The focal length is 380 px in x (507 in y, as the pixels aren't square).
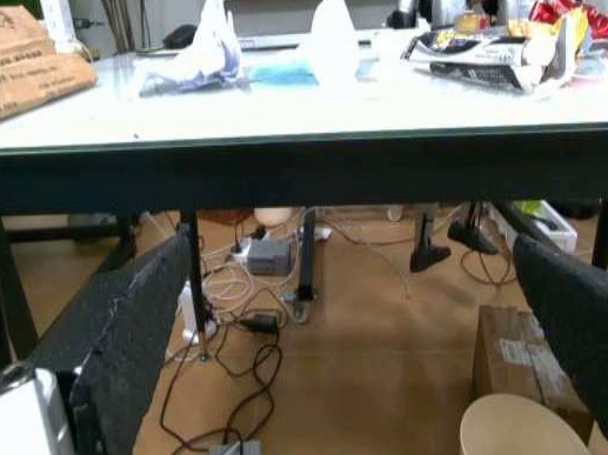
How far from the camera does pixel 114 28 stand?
232.4 centimetres

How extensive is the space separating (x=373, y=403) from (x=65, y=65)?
0.991 metres

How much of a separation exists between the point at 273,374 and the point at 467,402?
1.975ft

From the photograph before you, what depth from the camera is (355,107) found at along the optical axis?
32.4cm

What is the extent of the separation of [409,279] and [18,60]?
144.1 cm

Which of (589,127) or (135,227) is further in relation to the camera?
(135,227)

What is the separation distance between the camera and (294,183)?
288mm

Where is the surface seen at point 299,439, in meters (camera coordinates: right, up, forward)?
(-0.011, -0.443, 1.053)

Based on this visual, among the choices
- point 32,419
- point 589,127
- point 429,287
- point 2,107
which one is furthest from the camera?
point 429,287

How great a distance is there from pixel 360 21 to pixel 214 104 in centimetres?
229.1

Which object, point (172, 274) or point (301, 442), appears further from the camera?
point (301, 442)

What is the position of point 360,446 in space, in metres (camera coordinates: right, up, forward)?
(0.155, -0.447, 1.023)

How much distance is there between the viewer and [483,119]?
0.272 metres

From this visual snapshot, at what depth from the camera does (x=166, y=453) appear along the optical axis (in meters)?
1.046

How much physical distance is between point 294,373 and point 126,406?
3.953 feet

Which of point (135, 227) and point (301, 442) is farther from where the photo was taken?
point (135, 227)

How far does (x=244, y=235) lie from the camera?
199.1cm

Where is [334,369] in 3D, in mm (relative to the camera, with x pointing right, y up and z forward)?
(103, -351, 1244)

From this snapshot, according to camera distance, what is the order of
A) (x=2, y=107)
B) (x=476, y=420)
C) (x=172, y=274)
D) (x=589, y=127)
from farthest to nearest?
1. (x=476, y=420)
2. (x=2, y=107)
3. (x=589, y=127)
4. (x=172, y=274)

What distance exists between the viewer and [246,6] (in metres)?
2.498

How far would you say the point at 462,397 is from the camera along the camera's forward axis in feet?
3.688

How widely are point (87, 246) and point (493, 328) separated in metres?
1.916

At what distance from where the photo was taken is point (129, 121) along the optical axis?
34.0 centimetres
